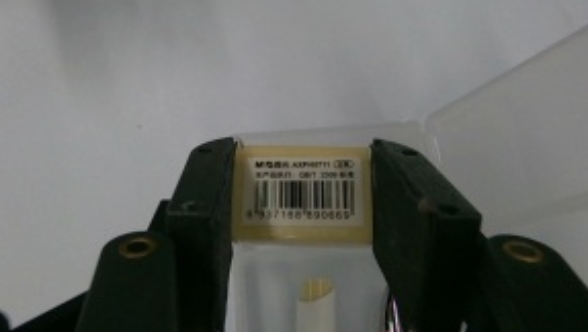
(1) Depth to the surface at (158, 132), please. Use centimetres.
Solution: 17.9 cm from the camera.
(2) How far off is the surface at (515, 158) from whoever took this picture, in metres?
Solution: Around 0.140 m.
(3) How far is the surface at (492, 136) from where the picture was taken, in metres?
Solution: Somewhere near 0.150 m.
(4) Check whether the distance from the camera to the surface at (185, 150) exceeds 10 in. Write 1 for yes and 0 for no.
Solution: 0
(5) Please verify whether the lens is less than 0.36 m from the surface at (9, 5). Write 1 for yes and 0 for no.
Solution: 1
